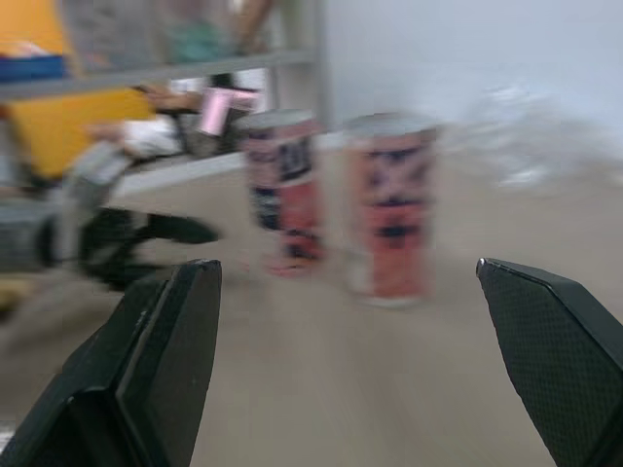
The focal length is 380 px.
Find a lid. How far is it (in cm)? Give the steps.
Pixel: (271, 116)
Opposite edges: (235, 124), (313, 113)
Size in pixels = sqrt((313 - 235)^2 + (124 - 113)^2) = 79 px
True size ≈ 6.9 cm
Distance from the camera = focal length * true size / size in pixels = 380 * 6.9 / 79 = 33.2 cm
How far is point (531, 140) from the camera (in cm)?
49.3
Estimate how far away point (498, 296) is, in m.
0.091
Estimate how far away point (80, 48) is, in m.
0.868
